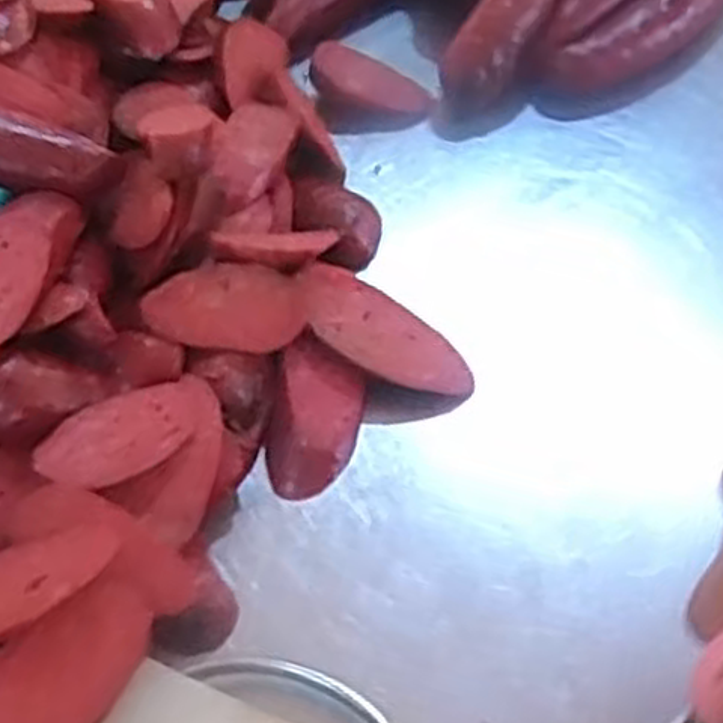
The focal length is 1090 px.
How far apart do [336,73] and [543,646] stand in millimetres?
342

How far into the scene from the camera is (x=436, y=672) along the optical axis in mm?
416

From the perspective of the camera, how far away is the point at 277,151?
1.780ft

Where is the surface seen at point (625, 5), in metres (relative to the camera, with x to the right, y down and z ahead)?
(0.152, -0.205, 0.624)

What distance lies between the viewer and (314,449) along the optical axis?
1.546ft

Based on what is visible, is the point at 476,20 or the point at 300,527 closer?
the point at 300,527

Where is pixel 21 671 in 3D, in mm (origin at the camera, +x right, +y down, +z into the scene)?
(-117, 106, 377)

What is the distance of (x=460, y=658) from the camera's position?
1.374ft

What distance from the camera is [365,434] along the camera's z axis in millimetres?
482

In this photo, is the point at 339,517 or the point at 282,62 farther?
the point at 282,62

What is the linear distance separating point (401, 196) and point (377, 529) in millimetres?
212

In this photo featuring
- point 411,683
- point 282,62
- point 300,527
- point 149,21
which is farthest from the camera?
point 282,62

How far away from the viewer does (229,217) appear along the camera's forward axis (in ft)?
1.71

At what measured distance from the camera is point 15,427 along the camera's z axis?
413mm

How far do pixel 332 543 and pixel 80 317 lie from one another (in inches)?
5.41

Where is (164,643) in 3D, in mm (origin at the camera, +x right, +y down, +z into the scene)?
(-77, 110, 427)

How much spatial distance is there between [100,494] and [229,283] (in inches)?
4.35

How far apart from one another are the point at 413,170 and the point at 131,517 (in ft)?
0.89

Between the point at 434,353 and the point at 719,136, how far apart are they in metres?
0.23

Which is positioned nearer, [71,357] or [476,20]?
[71,357]

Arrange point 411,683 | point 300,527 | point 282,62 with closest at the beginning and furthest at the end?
point 411,683 < point 300,527 < point 282,62

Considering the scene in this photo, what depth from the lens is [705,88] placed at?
2.064ft

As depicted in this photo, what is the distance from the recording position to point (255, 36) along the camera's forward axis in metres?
0.61
